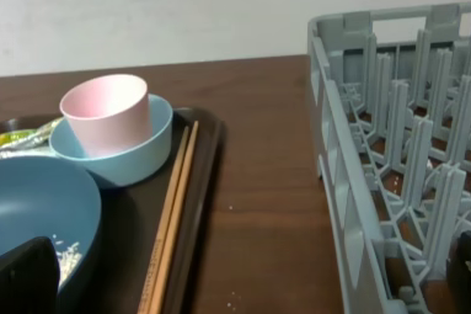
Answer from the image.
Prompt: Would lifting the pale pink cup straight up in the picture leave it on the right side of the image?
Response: no

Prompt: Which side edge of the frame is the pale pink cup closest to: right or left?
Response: left

